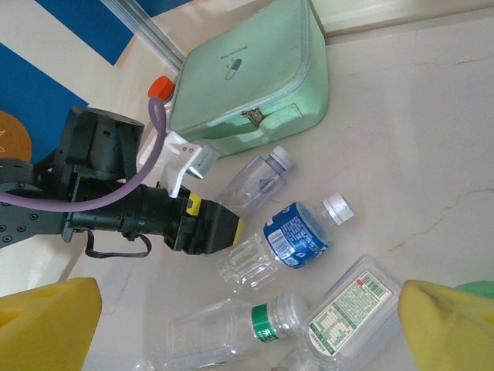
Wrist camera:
Pulling the white-labelled bottle at column 349, row 307 toward the side edge of the photo it's farthest from: right or left?
A) left B) right

A) left

Of the white-labelled bottle at column 349, row 307 and the green-banded bottle at column 224, row 328, how many sit further right in the photo than the green-banded bottle at column 224, row 328: one or none?
A) none B) one

B) one

